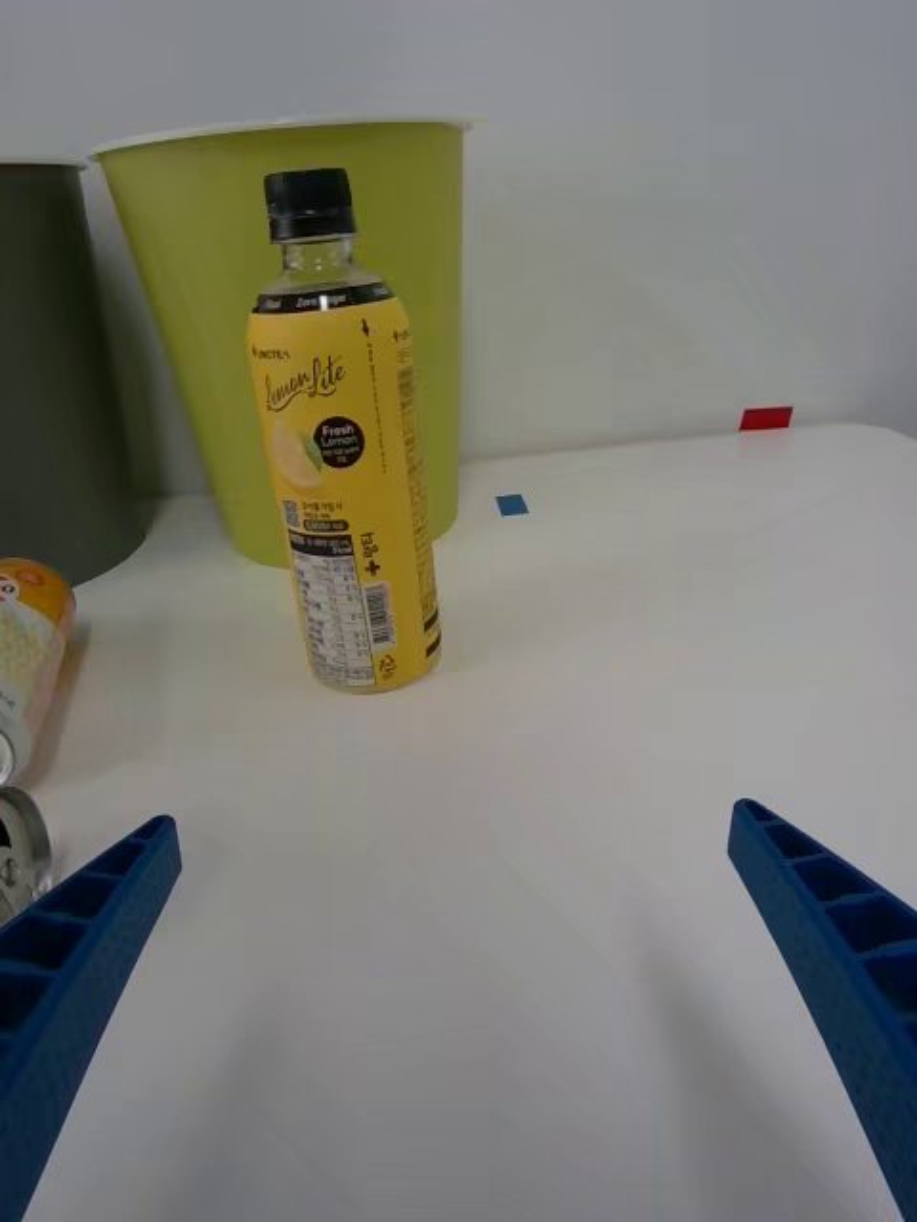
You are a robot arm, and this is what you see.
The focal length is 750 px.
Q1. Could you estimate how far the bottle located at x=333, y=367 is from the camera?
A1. The bottle located at x=333, y=367 sits about 26.6 centimetres away.

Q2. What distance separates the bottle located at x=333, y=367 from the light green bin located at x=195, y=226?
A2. My estimate is 15.9 centimetres.

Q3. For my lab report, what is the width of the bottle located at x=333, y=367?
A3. It's about 5.9 centimetres across.

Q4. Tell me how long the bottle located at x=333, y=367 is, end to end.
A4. It comes to about 20.4 centimetres.

